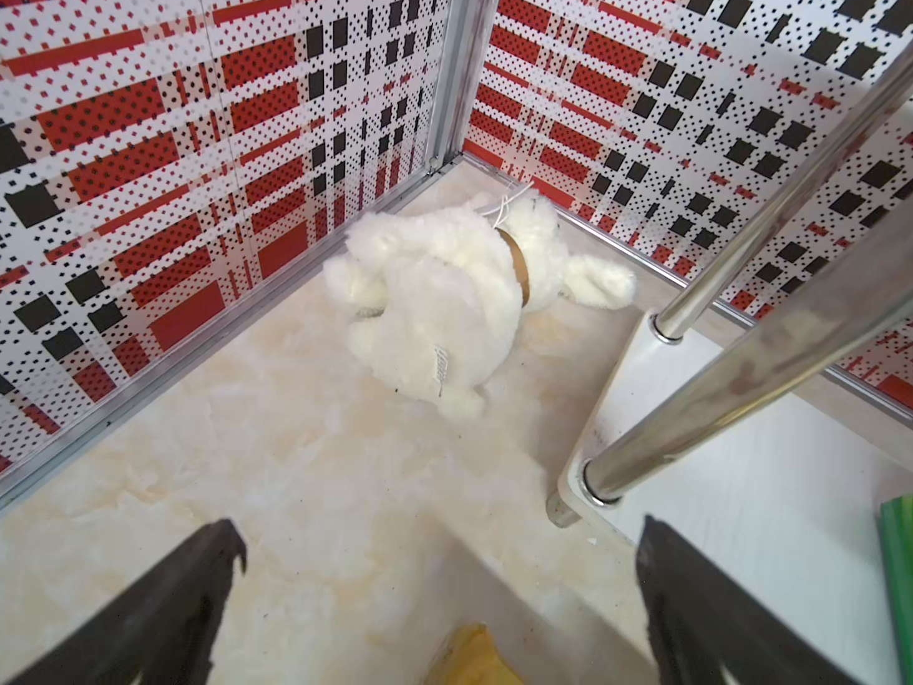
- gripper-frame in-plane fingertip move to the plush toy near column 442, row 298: right by 0.9 centimeters and down by 3.7 centimeters
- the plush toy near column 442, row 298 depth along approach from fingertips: 19.5 centimeters
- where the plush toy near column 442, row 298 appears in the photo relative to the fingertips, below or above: above
